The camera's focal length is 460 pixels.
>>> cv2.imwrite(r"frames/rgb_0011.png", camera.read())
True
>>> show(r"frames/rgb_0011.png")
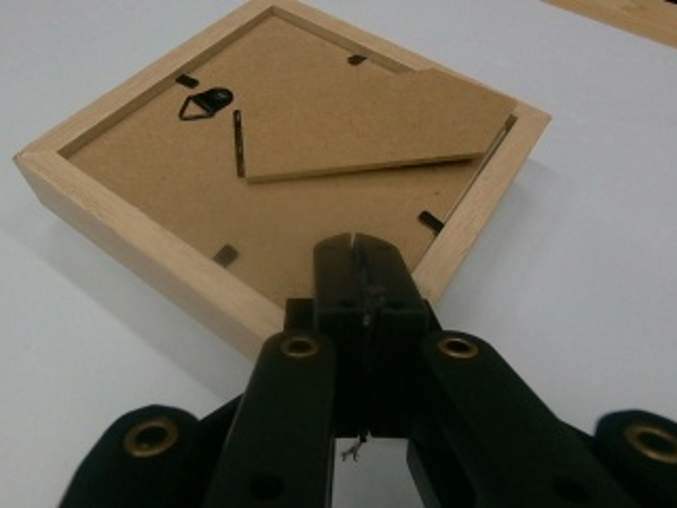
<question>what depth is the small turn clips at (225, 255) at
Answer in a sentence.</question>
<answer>Measured from the camera, the small turn clips at (225, 255) are 4.8 inches away.</answer>
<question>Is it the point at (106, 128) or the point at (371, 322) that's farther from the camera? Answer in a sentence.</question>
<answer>Comparing how far the point at (106, 128) and the point at (371, 322) are from the camera, the farther is the point at (106, 128).</answer>
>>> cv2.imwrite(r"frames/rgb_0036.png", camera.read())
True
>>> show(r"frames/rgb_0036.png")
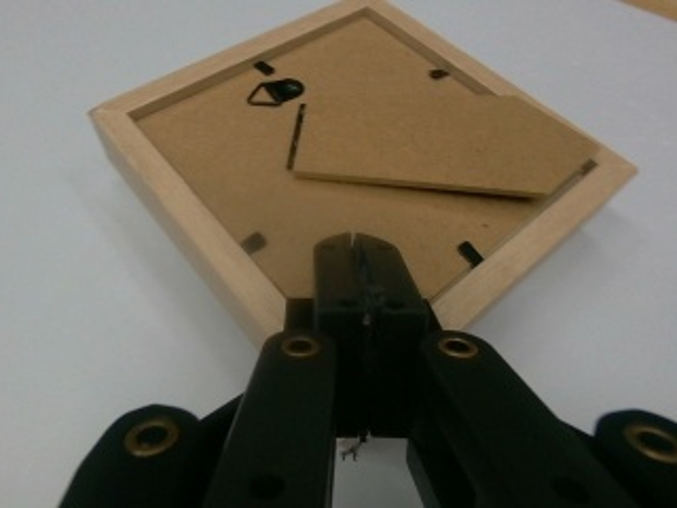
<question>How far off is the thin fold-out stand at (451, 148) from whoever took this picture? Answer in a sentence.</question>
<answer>The distance from the camera to the thin fold-out stand at (451, 148) comes out to 5.2 inches.</answer>
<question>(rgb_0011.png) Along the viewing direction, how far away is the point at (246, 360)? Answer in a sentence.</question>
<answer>As far as I can tell, the point at (246, 360) is 5.2 inches from the camera.</answer>
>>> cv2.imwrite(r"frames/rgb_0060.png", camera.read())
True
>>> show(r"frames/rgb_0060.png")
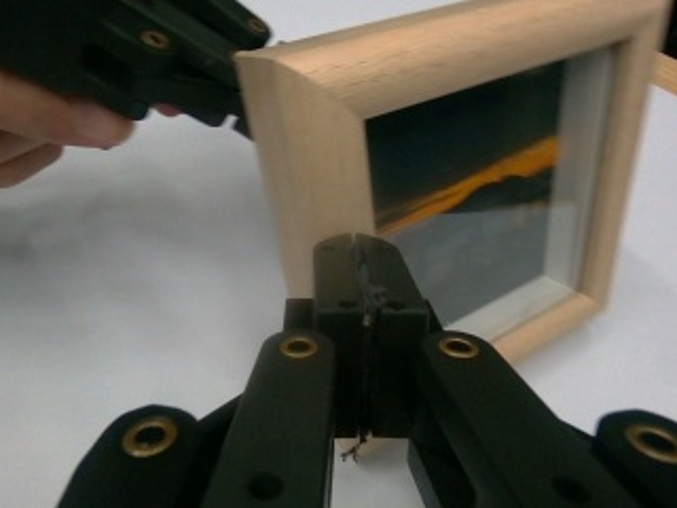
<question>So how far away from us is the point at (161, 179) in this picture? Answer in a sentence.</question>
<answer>The distance from the camera to the point at (161, 179) comes out to 9.3 inches.</answer>
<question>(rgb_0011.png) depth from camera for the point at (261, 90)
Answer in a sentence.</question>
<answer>The camera sees the point at (261, 90) at a depth of 6.1 inches.</answer>
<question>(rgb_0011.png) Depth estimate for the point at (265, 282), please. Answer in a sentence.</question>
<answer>Looking through the camera, the point at (265, 282) is about 4.7 inches away.</answer>
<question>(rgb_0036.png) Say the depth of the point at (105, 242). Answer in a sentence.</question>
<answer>The estimated depth of the point at (105, 242) from the camera is 5.7 inches.</answer>
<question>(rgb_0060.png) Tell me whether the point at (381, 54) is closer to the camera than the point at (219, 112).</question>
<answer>Yes.</answer>
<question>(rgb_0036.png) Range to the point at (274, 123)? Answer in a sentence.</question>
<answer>Looking through the camera, the point at (274, 123) is about 5.3 inches away.</answer>
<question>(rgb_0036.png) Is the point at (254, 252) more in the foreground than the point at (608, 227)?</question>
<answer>Yes.</answer>
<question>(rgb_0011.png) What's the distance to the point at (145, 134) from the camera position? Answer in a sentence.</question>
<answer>The point at (145, 134) lies at roughly 5.5 inches from the camera.</answer>
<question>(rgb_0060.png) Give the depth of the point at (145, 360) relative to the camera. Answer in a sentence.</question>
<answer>Measured from the camera, the point at (145, 360) is 6.8 inches away.</answer>
